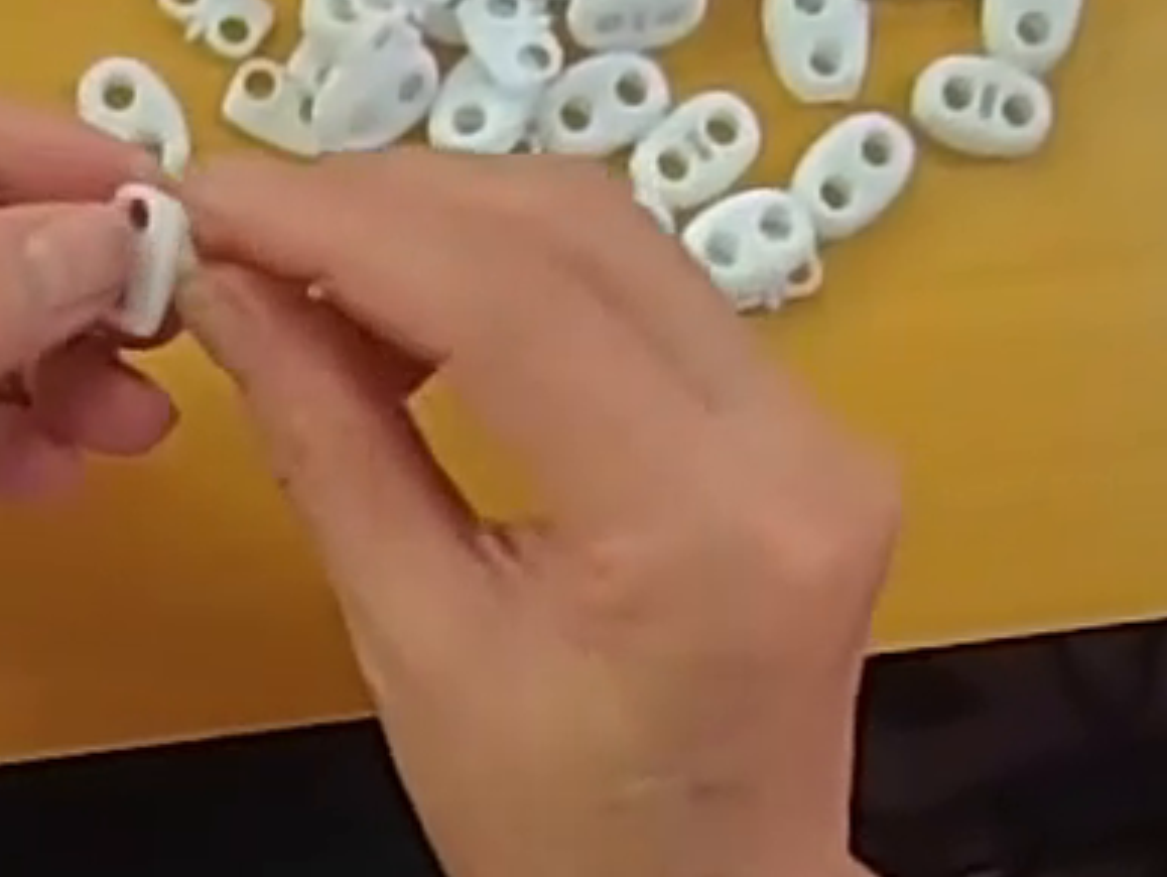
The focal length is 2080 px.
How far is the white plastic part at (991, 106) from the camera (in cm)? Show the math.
Edges: (910, 106), (1054, 106)
Real span: about 2.4 cm
Span in pixels = 1054 - 910 = 144 px
Depth = focal length * real span / span in pixels = 2080 * 2.4 / 144 = 34.7 cm
